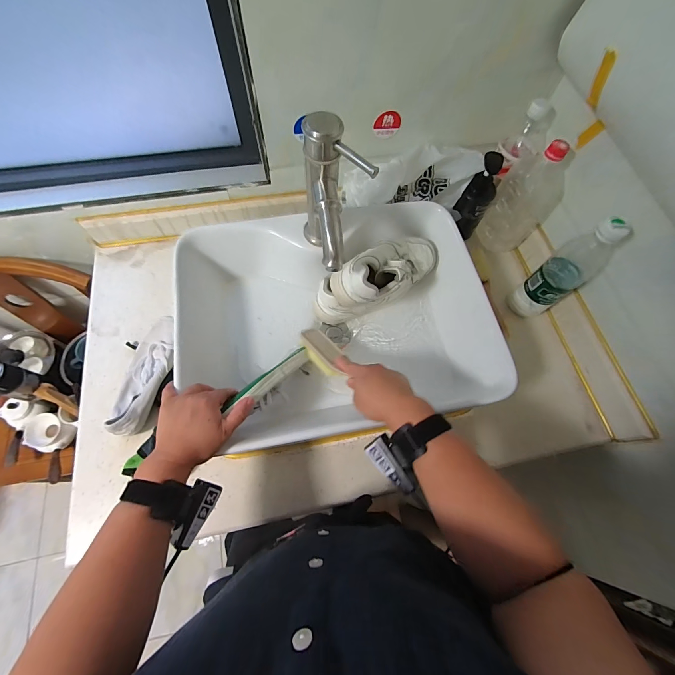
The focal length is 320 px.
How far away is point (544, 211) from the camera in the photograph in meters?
0.625

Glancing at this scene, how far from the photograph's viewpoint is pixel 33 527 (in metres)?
1.195

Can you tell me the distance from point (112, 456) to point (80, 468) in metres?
0.049

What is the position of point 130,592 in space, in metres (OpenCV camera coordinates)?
(-0.182, 0.225, 0.281)

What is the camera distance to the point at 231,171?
63.7cm

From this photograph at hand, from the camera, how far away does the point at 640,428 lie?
1.691 feet

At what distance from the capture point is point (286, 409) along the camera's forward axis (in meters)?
0.479

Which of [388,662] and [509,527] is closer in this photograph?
[388,662]

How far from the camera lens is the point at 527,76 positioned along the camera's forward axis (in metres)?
0.534

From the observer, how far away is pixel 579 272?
0.553 metres

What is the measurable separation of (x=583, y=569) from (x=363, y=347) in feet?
2.184

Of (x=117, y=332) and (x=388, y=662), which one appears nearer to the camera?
(x=388, y=662)

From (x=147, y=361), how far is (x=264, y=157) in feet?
1.357

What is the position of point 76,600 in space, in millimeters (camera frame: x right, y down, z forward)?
(-211, 213, 257)

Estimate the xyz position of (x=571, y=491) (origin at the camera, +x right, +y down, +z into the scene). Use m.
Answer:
(0.505, 0.334, 0.688)

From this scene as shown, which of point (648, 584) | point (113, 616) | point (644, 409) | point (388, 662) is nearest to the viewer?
point (388, 662)

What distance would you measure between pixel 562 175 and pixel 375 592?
72.5 centimetres

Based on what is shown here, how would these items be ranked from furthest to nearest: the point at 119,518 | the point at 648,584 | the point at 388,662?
the point at 648,584 → the point at 119,518 → the point at 388,662

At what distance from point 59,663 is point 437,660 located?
10.84 inches

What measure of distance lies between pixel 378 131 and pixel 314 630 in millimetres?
676

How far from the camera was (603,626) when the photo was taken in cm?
22.7

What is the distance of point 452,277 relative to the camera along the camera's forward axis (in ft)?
1.837

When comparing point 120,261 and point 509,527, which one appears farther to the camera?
point 120,261
